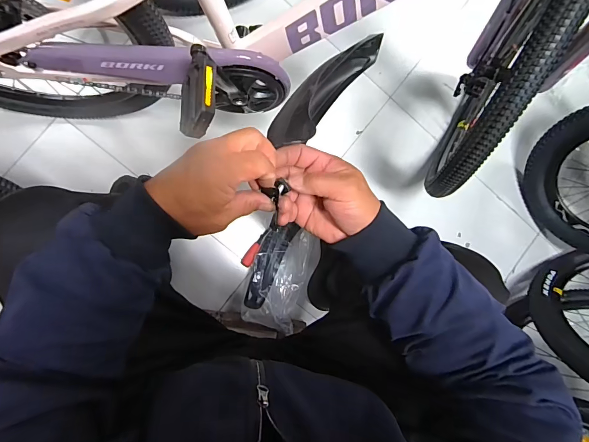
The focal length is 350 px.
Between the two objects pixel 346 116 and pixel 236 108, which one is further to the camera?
pixel 346 116

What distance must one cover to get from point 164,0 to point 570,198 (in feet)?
3.745

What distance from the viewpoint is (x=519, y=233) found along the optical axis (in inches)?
39.57

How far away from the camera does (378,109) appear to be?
94.7 centimetres

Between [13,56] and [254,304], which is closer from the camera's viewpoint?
[13,56]

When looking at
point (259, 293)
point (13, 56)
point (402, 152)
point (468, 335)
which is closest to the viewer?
point (468, 335)

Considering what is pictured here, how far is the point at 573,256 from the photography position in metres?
0.968

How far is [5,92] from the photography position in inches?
27.21

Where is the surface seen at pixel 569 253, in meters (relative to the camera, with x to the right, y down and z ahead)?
(0.726, 0.086, 0.971)

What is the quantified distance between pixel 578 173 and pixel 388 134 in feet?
1.611

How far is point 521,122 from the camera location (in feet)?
3.304

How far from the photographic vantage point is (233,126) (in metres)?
0.850

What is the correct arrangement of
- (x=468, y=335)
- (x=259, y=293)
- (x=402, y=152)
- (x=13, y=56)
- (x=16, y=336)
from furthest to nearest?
(x=402, y=152), (x=259, y=293), (x=13, y=56), (x=468, y=335), (x=16, y=336)

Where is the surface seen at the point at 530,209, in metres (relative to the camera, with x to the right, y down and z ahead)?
(0.648, -0.032, 1.002)

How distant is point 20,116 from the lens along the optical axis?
766mm

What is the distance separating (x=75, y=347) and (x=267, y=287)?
554 millimetres

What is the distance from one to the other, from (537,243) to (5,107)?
136.3cm

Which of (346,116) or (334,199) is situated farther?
(346,116)

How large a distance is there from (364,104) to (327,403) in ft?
2.609

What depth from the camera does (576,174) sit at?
0.951 meters

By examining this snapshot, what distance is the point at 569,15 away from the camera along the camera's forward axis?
0.467 m

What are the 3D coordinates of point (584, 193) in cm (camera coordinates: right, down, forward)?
(73.7, -7.1, 93.8)

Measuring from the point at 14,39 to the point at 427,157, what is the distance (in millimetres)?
906
